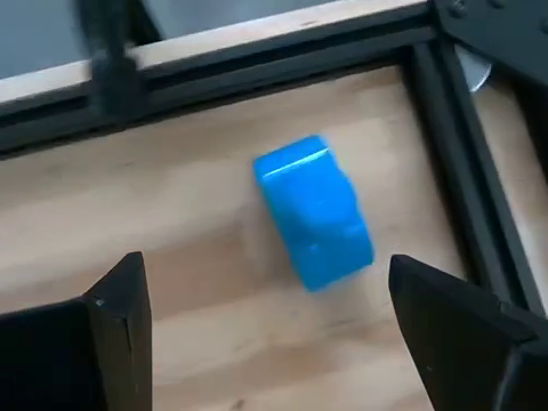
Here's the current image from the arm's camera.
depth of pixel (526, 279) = 165 mm.
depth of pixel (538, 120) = 185 mm.
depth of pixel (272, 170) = 152 mm.
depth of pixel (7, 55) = 217 mm.
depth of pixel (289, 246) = 147 mm.
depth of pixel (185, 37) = 189 mm.
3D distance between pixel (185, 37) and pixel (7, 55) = 114 mm.
